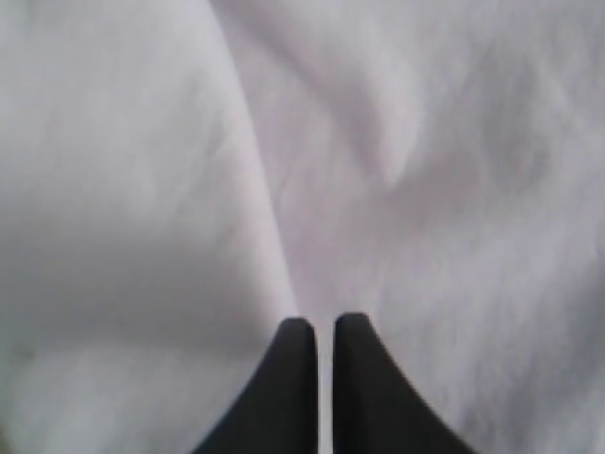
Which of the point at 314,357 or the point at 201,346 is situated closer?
the point at 314,357

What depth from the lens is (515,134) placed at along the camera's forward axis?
145mm

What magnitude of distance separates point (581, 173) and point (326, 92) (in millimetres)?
59

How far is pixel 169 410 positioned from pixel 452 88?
0.344 ft

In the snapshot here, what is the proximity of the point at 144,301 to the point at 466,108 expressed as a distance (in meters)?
0.09

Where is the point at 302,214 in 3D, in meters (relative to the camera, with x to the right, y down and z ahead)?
(0.000, -0.003, 0.160)

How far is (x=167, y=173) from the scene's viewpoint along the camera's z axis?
16.7 centimetres

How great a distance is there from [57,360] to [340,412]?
107 mm

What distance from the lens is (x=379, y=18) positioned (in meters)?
0.15

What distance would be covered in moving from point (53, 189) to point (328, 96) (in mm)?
75

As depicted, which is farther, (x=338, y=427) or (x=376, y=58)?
(x=376, y=58)

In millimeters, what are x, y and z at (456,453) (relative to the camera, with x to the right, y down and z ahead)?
(17, 25, 77)

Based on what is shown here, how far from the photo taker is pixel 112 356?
17.5 centimetres

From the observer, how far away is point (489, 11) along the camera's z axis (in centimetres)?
14.7

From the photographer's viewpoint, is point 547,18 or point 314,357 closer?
point 314,357

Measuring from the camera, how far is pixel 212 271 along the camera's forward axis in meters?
0.17

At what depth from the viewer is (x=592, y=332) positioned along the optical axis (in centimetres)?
14.1

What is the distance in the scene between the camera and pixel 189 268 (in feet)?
0.55

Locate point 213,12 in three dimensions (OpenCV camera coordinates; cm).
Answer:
(-2.3, -5.4, 16.6)

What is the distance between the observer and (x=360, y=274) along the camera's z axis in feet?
0.51
